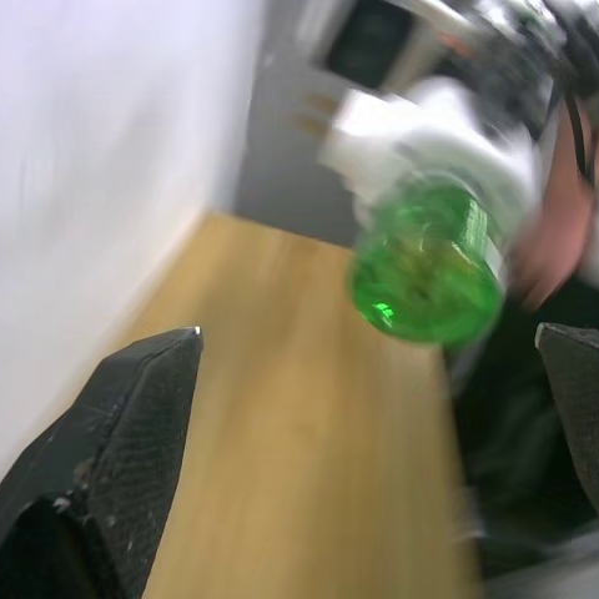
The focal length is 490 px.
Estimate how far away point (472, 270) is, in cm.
13.9
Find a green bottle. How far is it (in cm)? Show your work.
Location: (427, 280)
Opposite edges: (427, 175), (427, 341)
Size in pixels = 341 - 175 = 166 px
True size: about 5.1 cm
Depth = focal length * true size / size in pixels = 490 * 5.1 / 166 = 15.1 cm
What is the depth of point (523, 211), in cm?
15.6
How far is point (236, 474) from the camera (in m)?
0.336
